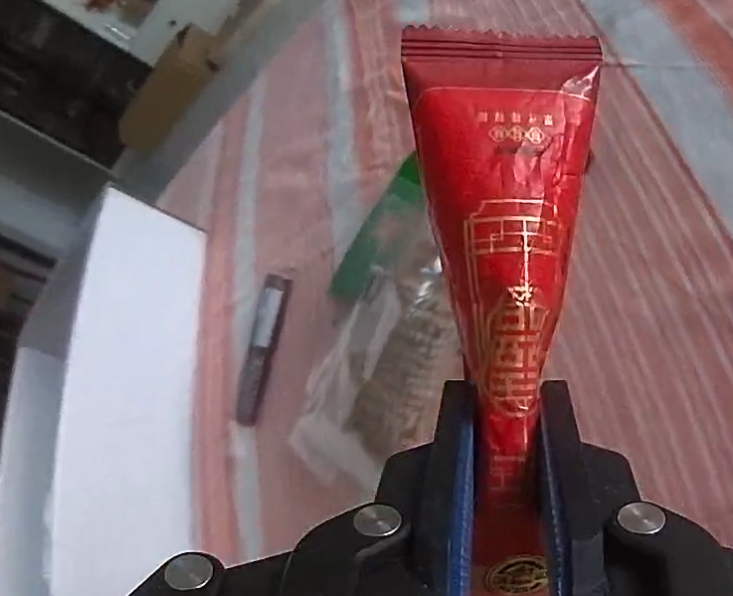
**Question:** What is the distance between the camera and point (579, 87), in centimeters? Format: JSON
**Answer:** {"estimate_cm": 10.6}

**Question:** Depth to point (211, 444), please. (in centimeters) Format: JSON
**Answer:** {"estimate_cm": 40.9}

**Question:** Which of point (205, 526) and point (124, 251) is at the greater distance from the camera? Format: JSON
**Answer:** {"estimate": "point (124, 251)"}

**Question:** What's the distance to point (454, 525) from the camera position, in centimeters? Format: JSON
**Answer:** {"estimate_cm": 8.2}

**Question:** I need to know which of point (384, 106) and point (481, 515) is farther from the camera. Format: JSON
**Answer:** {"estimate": "point (384, 106)"}

